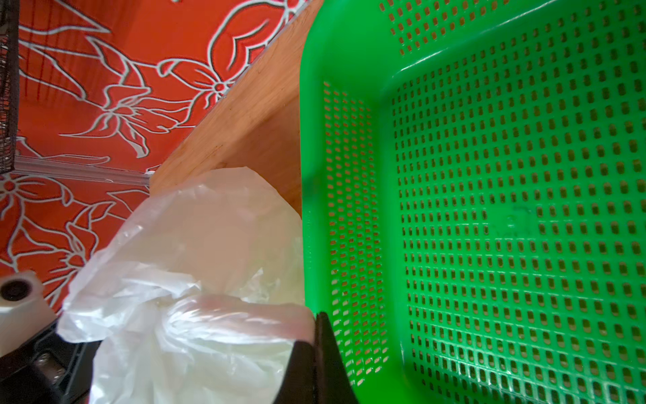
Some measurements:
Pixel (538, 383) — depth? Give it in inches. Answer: Around 6.3 in.
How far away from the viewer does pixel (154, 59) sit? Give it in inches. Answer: Around 16.4 in.
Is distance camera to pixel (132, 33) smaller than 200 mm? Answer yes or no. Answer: No.
